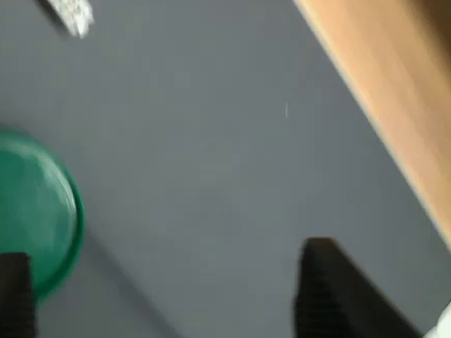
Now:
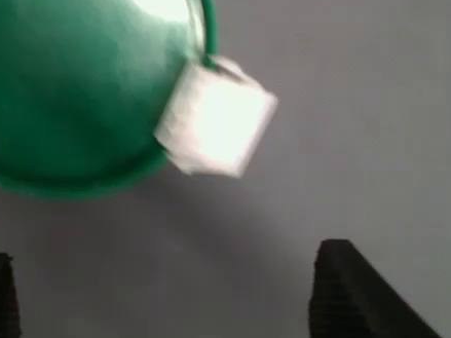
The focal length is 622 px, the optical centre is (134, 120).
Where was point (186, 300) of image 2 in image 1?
out of view
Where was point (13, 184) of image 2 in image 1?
out of view
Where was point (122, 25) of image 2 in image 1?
[32, 221]
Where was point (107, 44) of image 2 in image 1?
[21, 230]
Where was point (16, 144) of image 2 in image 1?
out of view
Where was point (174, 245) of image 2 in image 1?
out of view
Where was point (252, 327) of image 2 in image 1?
out of view
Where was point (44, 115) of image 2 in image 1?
out of view
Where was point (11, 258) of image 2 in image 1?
on the gripper
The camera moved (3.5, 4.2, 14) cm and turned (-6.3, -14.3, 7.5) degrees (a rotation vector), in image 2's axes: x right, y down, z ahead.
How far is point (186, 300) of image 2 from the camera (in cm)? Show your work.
In image 1: out of view, so can't triangulate
Depth by eye: about 19.3 cm
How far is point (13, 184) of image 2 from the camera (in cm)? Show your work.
In image 1: out of view, so can't triangulate
Depth by eye: about 17.9 cm
